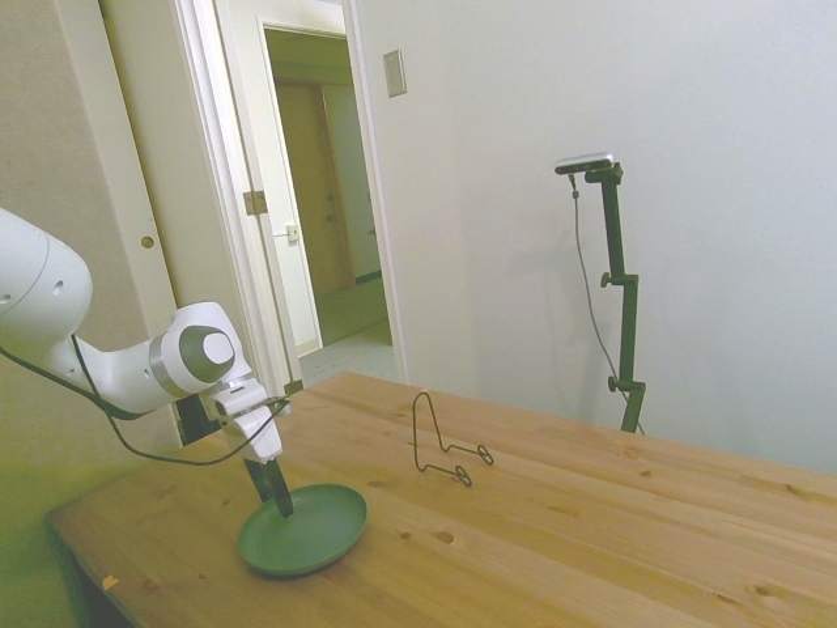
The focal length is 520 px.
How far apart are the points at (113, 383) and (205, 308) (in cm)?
16.3
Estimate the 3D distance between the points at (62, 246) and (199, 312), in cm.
26.0
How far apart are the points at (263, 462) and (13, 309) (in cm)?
39.1
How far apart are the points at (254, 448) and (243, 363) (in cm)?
14.6
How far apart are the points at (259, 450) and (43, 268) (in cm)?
36.1
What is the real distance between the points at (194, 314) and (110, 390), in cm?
14.8
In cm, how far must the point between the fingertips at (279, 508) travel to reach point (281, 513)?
4.9
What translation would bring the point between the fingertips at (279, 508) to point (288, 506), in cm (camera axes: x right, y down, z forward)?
2.5, -1.7, -3.9
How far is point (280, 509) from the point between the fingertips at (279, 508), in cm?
5.1
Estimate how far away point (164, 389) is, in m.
0.693
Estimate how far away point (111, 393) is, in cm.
68.9
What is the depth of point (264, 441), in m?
0.738
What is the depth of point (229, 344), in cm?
76.3
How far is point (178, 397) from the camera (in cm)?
71.3
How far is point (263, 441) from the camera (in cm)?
73.7
